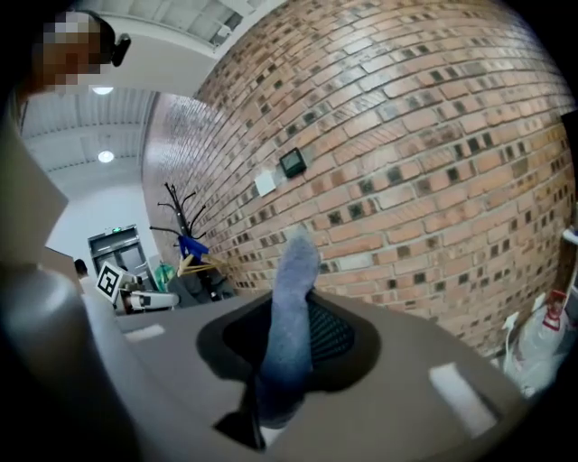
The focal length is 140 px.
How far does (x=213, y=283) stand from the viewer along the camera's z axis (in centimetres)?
79.8

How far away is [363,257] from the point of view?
1.476 feet

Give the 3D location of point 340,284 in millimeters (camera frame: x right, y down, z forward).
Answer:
(212, 238, 522)

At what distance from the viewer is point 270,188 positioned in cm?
57.0

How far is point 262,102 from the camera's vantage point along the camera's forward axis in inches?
18.90

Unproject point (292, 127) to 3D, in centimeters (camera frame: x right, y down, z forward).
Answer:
(0.9, -38.0, 45.4)

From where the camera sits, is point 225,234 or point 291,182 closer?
point 291,182

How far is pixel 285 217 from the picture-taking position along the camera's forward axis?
0.57 m

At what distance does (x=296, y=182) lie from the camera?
0.51 meters

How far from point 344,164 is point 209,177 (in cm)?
82.1

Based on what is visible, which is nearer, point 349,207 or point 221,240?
point 349,207

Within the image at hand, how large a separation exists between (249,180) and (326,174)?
14.55 inches

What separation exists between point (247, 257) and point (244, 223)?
0.708 feet

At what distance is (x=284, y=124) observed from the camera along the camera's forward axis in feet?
1.52

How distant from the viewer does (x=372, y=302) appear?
0.47 m

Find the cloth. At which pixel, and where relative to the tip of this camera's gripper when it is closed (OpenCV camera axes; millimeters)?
(295, 271), offset (12, -20, -5)

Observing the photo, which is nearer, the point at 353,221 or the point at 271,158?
the point at 353,221

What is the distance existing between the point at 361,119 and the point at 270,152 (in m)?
0.36
